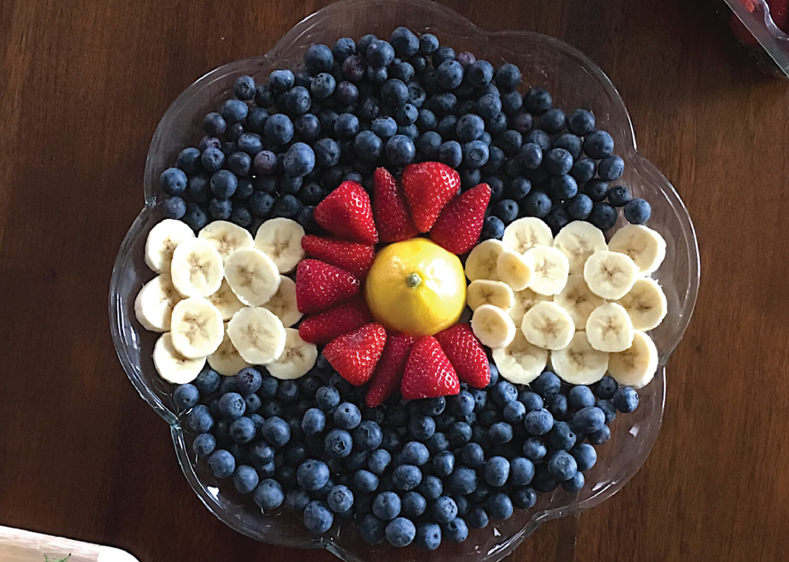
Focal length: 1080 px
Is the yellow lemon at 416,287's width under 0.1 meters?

Yes

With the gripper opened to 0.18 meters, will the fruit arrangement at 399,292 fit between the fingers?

No

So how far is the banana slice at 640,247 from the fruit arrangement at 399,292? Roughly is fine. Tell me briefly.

Around 0.14 meters.

